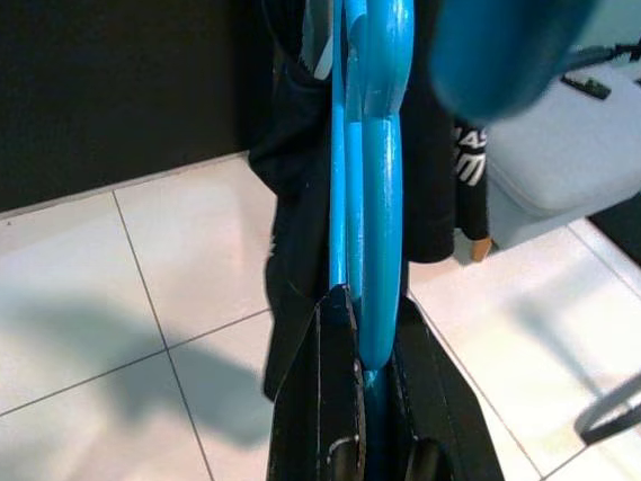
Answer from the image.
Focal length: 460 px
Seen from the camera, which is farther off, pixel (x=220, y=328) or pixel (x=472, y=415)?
pixel (x=220, y=328)

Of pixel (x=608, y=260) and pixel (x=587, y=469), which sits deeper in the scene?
pixel (x=608, y=260)

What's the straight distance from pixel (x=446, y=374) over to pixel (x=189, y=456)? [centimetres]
84.8 centimetres

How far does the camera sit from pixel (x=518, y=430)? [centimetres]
87.4 centimetres

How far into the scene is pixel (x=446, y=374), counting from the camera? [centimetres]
7.4 centimetres

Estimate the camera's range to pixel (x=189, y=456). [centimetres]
80.1 centimetres

